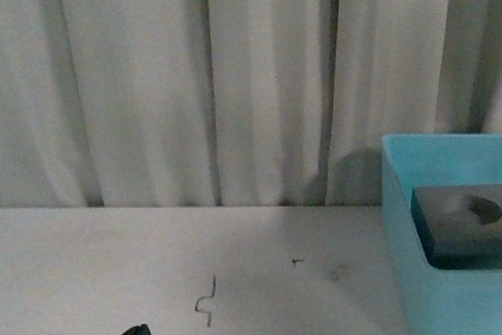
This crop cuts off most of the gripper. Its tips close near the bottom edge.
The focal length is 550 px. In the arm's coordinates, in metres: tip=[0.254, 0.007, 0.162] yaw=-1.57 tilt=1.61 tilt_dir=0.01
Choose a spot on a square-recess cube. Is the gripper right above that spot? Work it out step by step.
Square-recess cube: at (475, 227)
Where the gripper would land: below the picture
Offset right in the picture: about 0.126 m
Offset up in the picture: about 0.318 m
Picture right, in the arm's axes = (cos(yaw), sin(yaw)) = (cos(-1.57), sin(-1.57)) = (0.001, -1.000)
Picture up, in the arm's axes = (-sin(yaw), cos(yaw)) = (1.000, 0.001)
Move = offset right * picture right + offset up * picture up = 0.126 * (0.001, -1.000) + 0.318 * (1.000, 0.001) = (0.318, -0.126) m
New position = tip + move = (0.254, 0.007) + (0.318, -0.126) = (0.572, -0.119) m
Length of the move = sqrt(0.318^2 + (-0.126)^2) = 0.342 m
Lined up (within 0.02 m)? 0.342 >= 0.02, so no
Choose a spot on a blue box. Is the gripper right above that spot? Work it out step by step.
Blue box: at (472, 317)
Where the gripper would land: below the picture
Offset right in the picture: about 0.111 m
Offset up in the picture: about 0.241 m
Picture right, in the arm's axes = (cos(yaw), sin(yaw)) = (cos(-1.57), sin(-1.57)) = (0.001, -1.000)
Picture up, in the arm's axes = (-sin(yaw), cos(yaw)) = (1.000, 0.001)
Move = offset right * picture right + offset up * picture up = 0.111 * (0.001, -1.000) + 0.241 * (1.000, 0.001) = (0.241, -0.111) m
New position = tip + move = (0.254, 0.007) + (0.241, -0.111) = (0.495, -0.104) m
Length of the move = sqrt(0.241^2 + (-0.111)^2) = 0.265 m
Lined up (within 0.02 m)? 0.265 >= 0.02, so no
